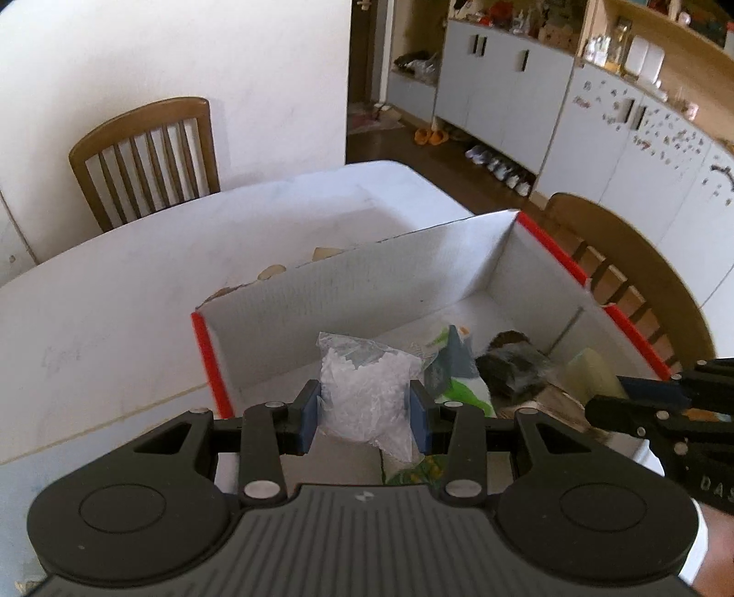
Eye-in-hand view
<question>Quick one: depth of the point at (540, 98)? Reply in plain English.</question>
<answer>Roughly 1.51 m from the viewpoint.</answer>
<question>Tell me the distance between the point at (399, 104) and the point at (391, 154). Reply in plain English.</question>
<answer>~0.78 m</answer>
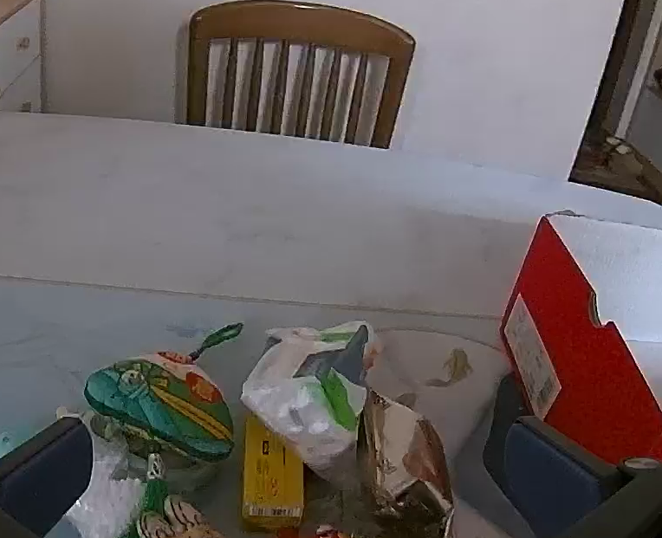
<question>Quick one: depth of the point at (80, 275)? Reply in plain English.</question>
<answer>Roughly 0.48 m from the viewpoint.</answer>
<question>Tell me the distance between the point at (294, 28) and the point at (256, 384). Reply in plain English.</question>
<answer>~1.05 m</answer>
